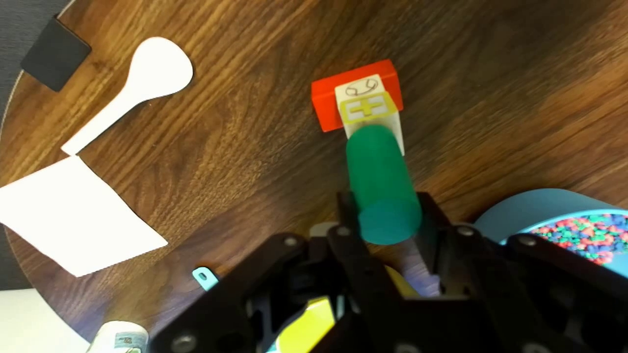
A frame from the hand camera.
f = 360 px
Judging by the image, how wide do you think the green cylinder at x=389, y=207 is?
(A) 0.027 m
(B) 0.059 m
(A) 0.027 m
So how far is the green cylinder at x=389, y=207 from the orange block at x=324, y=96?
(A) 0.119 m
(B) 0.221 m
(A) 0.119 m
